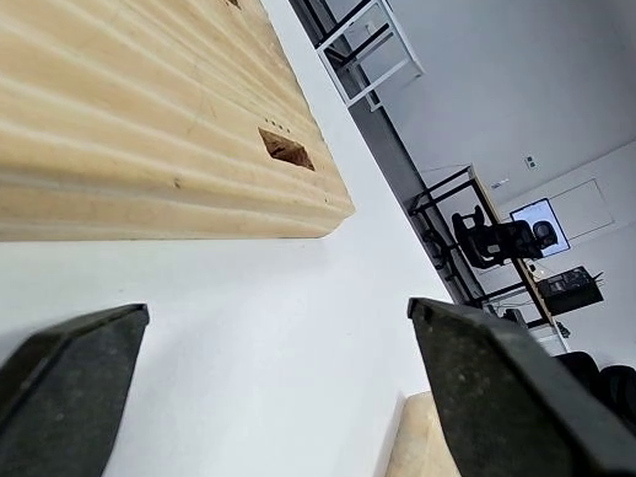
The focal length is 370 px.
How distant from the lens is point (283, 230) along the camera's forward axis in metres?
0.166

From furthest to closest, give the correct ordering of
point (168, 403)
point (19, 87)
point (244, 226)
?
point (244, 226) → point (168, 403) → point (19, 87)

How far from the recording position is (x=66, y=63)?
0.076m

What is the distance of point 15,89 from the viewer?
64 millimetres

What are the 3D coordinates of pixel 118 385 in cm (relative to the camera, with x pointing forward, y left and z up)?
(7.4, 4.2, -3.1)

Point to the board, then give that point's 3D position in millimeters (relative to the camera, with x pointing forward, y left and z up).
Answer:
(86, 92), at (77, 48, 30)

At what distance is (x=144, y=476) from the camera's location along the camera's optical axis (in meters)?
0.080

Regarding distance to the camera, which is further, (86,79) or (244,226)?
(244,226)

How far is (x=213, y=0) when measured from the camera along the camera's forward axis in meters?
0.169

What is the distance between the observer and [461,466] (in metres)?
0.075

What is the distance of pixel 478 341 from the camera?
0.069 m

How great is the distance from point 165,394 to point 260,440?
3.7 cm

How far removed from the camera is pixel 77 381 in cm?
6.0

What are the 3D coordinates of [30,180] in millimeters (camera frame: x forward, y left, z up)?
(64, 51, 10)

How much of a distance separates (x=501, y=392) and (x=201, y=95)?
4.38 inches

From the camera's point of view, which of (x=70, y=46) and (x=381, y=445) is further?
(x=381, y=445)

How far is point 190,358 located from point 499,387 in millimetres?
79
